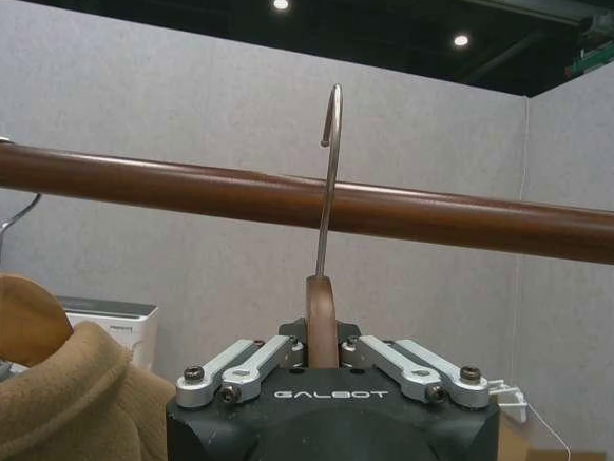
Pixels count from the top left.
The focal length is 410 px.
Taking depth into account, what's the distance between the surface at (570, 326) and the surface at (504, 154)? Reply in plain English. It's about 0.84 meters.
Estimate the camera's range to the surface at (570, 326). Reply in plain English. Roughly 1.63 meters from the viewpoint.
Less than 3 meters from the camera: is that where the surface at (387, 174) is? Reply YES or NO. YES
How much more remote from the camera is the surface at (331, 15) than the surface at (504, 154)? Reply in plain English. Depth difference is 3.24 meters.
